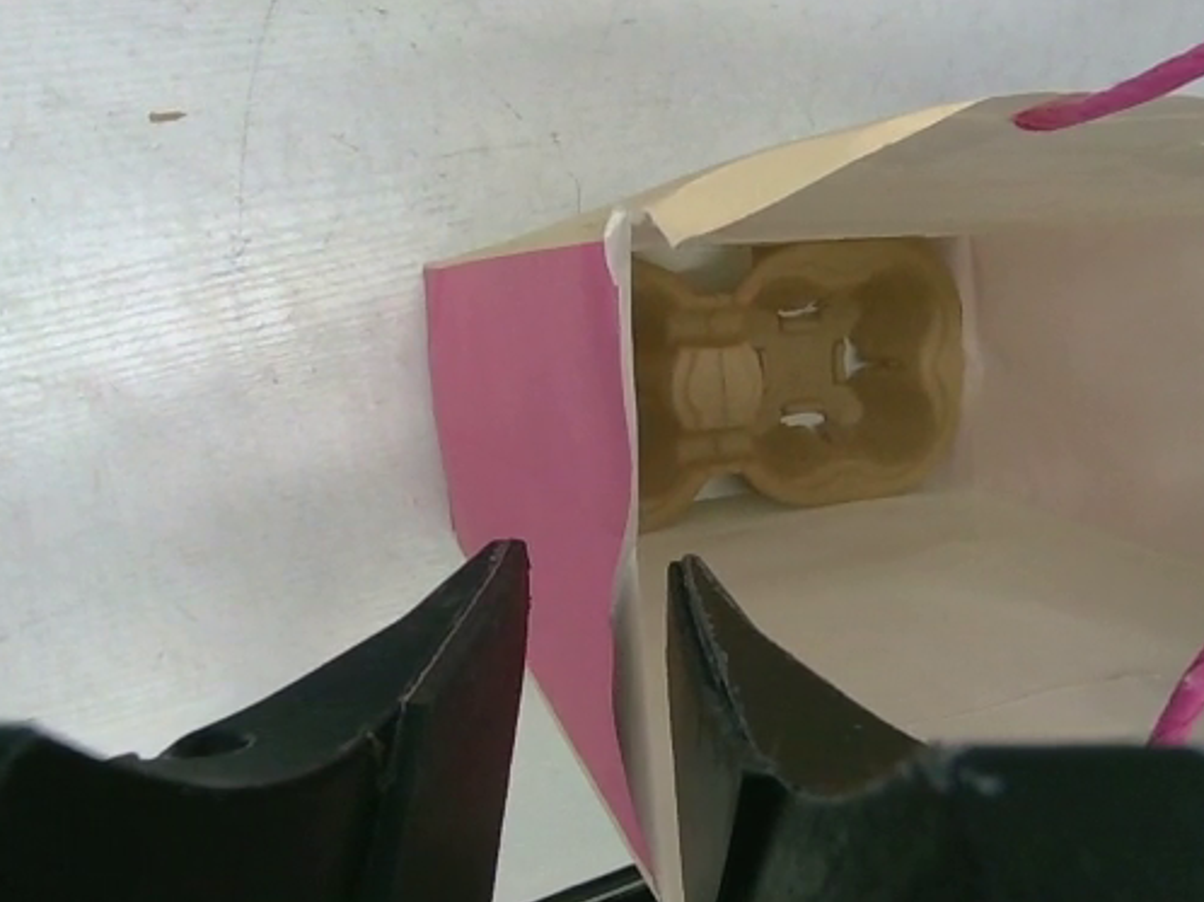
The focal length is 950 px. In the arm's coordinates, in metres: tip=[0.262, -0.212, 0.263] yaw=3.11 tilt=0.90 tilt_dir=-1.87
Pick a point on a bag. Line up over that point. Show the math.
Bag: at (1118, 330)
Where the gripper would land: (428, 483)
Gap right in the image ~ 0.210 m
Gap up in the image ~ 0.058 m
Image right, in the arm's axes = (cos(yaw), sin(yaw)) = (cos(3.11), sin(3.11)) = (-1.000, 0.032)
Image up, in the arm's axes = (-sin(yaw), cos(yaw)) = (-0.032, -1.000)
Move = gap right * image right + gap up * image up = 0.210 * (-1.000, 0.032) + 0.058 * (-0.032, -1.000) = (-0.212, -0.051) m
Goal = tip + move = (0.262, -0.212) + (-0.212, -0.051) = (0.050, -0.263) m
Length of the move = sqrt((-0.212)**2 + (-0.051)**2) = 0.218 m
Lined up before moving (within 0.02 m)? 0.218 >= 0.02, so no
